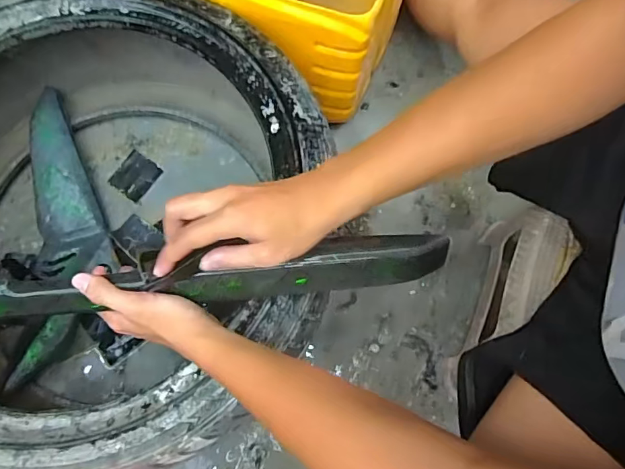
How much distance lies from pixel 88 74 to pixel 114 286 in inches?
19.09

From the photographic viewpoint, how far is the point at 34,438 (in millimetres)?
387

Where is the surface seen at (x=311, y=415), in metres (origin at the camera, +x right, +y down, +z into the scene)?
(-0.002, 0.118, 0.296)

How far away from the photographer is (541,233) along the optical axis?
21.20 inches

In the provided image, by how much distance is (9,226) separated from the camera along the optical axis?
2.226 ft

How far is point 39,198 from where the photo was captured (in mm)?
655

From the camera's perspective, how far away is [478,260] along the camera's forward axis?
0.716 metres

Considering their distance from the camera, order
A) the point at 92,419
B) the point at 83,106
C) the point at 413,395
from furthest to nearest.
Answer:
the point at 83,106
the point at 413,395
the point at 92,419

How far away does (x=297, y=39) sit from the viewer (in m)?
0.586

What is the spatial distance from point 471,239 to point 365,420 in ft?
1.619

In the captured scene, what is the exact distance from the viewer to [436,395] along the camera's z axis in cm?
64.5

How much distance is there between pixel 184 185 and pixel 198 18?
0.872ft

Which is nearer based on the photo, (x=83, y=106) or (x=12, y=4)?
(x=12, y=4)

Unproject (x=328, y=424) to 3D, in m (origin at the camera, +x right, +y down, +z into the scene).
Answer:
(0.009, 0.121, 0.289)

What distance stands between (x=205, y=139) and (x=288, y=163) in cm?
30.6

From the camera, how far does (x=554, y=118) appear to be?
13.03 inches

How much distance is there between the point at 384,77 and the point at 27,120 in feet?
1.958

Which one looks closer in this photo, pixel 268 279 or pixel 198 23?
pixel 268 279

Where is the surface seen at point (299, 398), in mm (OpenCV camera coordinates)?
(-10, 111, 307)

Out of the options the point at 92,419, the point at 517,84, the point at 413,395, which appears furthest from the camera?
the point at 413,395

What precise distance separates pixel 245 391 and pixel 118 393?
14.69 inches

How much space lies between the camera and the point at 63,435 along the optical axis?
0.390 metres

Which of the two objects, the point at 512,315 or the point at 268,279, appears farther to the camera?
the point at 512,315
